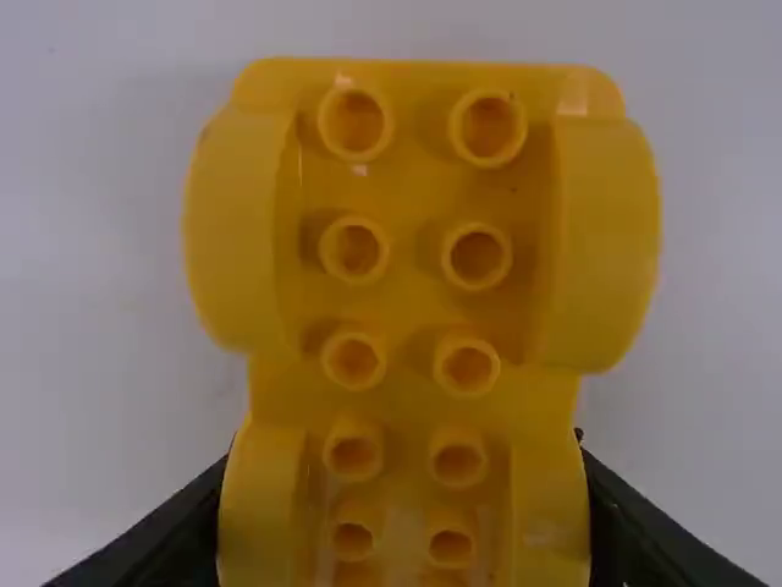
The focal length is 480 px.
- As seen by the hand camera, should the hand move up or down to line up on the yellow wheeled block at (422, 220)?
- Shift up, then it points at the yellow wheeled block.
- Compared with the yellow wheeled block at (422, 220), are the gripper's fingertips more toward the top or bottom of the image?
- The gripper's fingertips are closer to the bottom edge than the yellow wheeled block at (422, 220).
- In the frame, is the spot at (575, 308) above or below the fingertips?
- The spot at (575, 308) appears above the fingertips in the frame.
